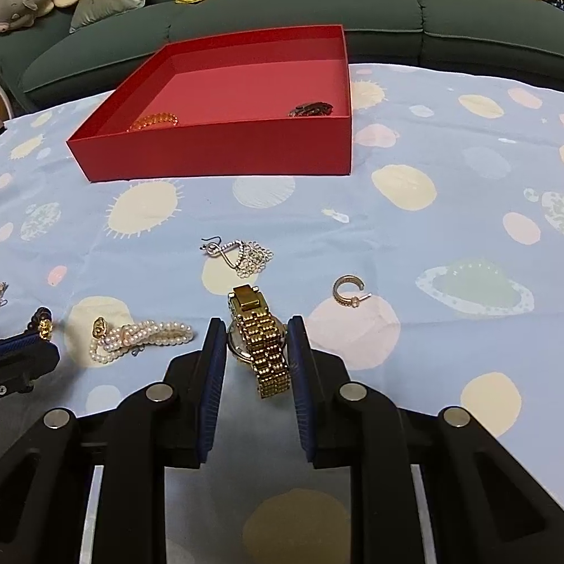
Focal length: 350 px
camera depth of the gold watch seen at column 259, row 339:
11.6 cm
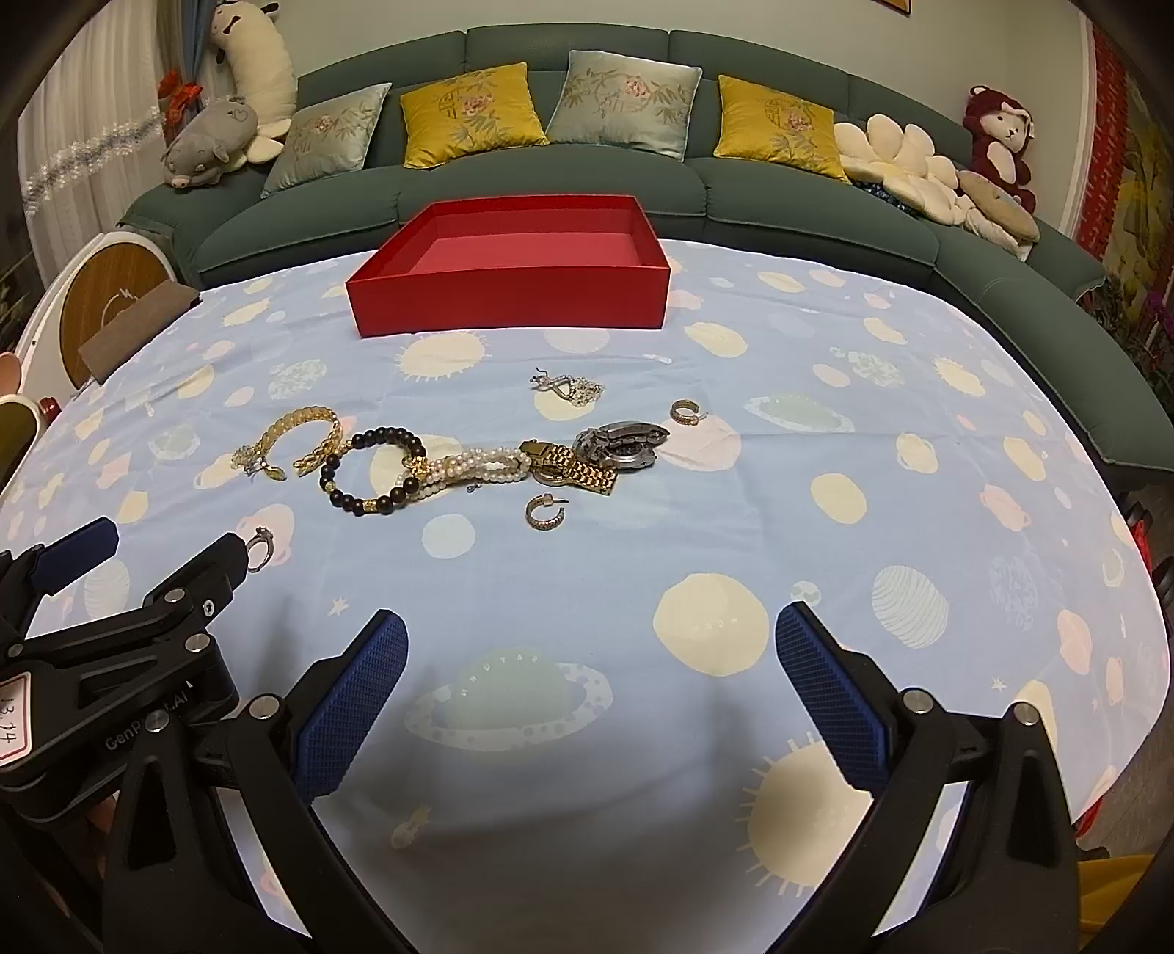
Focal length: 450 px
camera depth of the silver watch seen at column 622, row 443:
22.5 cm
